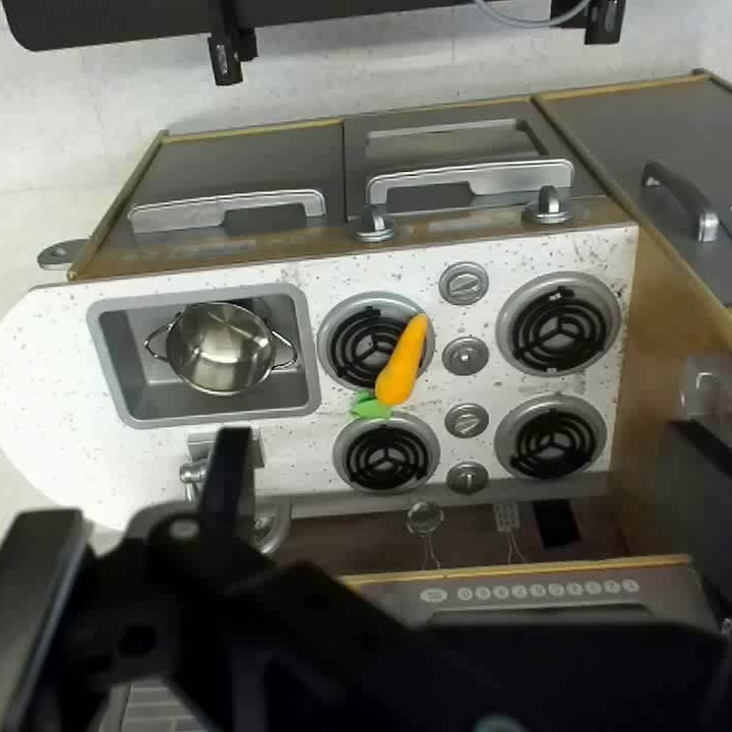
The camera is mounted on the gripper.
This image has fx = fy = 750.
1. need width of the pot
Use centimeters. Roughly is fine. Answer in JSON.
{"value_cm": 13}
2. Depth estimate for the sink, please. Use centimeters. Roughly is fine. Answer in JSON.
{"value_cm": 94}
3. what depth is the pot at
Use centimeters. Roughly is fine. Answer in JSON.
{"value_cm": 89}
4. Find the real distance, not the image one, between the burner seen at (359, 347) and the carrot plush toy seen at (401, 360). Use centimeters. Roughly is fine. Answer in JSON.
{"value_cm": 5}
